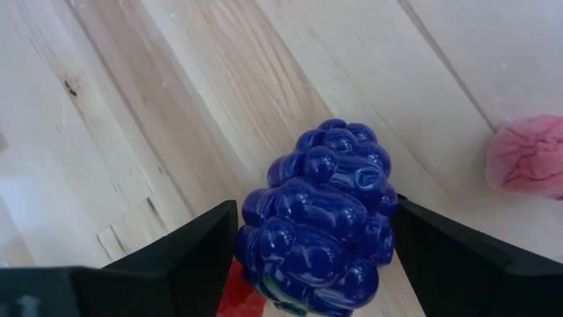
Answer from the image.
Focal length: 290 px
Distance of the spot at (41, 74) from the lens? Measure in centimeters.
approx. 14.7 cm

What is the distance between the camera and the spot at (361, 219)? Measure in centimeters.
approx. 7.5 cm

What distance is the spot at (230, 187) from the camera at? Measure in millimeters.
approx. 124 mm

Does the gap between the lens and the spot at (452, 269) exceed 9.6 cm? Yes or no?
no

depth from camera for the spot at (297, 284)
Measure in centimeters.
approx. 7.6 cm

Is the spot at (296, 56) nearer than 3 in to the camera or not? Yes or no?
no

